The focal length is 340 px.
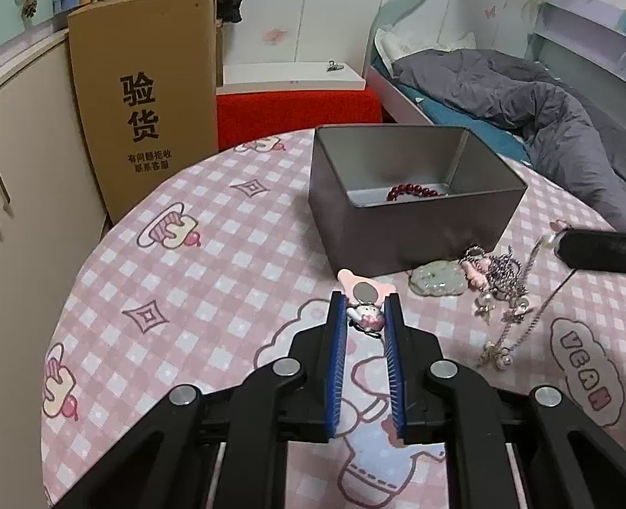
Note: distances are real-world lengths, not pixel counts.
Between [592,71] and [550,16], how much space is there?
19.73 inches

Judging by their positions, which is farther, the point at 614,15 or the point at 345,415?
the point at 614,15

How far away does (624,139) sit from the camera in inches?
33.81

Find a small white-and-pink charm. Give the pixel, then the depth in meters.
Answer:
(366, 317), 0.127 meters

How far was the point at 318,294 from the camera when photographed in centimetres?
22.3

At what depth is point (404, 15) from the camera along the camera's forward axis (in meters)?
1.385

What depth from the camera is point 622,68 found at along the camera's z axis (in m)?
0.985

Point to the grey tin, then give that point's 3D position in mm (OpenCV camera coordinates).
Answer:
[418,231], at (67, -14, 211)

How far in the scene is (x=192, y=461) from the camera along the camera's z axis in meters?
0.060

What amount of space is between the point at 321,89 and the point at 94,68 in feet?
3.106

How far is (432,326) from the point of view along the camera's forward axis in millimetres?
210

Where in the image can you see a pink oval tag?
(363, 289)

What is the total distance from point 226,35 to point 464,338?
1639 millimetres

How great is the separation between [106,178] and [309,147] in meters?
0.967

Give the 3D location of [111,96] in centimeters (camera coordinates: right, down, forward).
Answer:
(-61.5, -43.2, 79.8)

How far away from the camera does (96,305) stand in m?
0.199

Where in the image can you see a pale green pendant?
(437, 280)

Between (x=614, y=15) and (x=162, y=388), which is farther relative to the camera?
(x=614, y=15)

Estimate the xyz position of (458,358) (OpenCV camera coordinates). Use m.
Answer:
(0.088, 0.067, 0.193)

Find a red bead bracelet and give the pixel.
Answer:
[415,192]

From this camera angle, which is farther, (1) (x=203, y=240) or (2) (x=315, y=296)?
(1) (x=203, y=240)

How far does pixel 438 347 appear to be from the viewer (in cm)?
8.9

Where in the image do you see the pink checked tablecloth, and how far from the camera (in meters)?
(198,298), 0.214 meters
